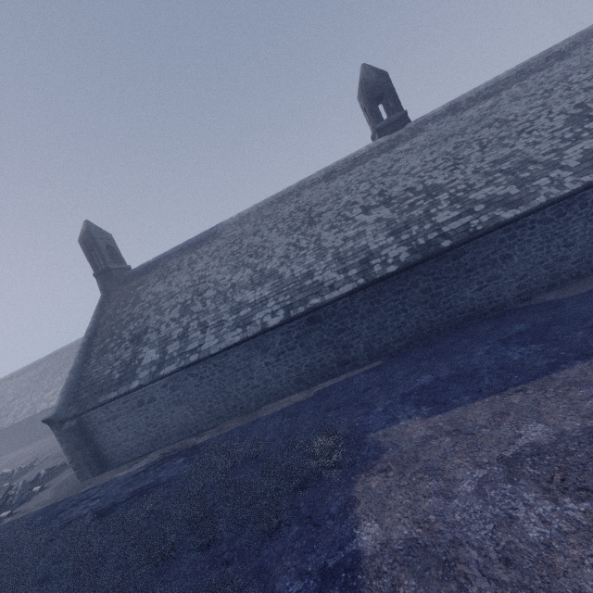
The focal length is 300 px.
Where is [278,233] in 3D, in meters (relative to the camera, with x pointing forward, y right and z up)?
(14.90, -0.91, 3.14)

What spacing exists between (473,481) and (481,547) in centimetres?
106

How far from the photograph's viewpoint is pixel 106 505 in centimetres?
989

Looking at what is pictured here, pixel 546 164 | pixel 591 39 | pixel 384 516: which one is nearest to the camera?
pixel 384 516

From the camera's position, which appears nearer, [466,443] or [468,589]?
[468,589]

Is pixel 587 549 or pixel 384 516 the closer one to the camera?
pixel 587 549

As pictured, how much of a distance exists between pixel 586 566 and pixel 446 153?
14.4 metres

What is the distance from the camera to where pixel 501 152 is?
474 inches

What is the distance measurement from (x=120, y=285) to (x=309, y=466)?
16.9 meters

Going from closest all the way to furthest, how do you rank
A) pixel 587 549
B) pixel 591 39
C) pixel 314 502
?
pixel 587 549
pixel 314 502
pixel 591 39

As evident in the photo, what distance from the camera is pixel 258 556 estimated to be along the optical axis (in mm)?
5207

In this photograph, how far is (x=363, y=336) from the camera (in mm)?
11188

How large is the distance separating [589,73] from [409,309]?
13.1m

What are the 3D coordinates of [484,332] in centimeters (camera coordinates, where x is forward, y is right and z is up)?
(954, 604, -115)

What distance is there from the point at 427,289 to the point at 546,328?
351 centimetres

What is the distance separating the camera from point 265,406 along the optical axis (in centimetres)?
1199

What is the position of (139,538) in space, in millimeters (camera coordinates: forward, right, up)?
(6988, -3702, -5711)

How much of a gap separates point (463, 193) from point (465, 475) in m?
10.2

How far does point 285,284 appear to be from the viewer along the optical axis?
12453 mm

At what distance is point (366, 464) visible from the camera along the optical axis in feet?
20.3

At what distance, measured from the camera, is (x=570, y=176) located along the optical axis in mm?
9922

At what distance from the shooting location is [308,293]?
1167cm

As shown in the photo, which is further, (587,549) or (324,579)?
(324,579)
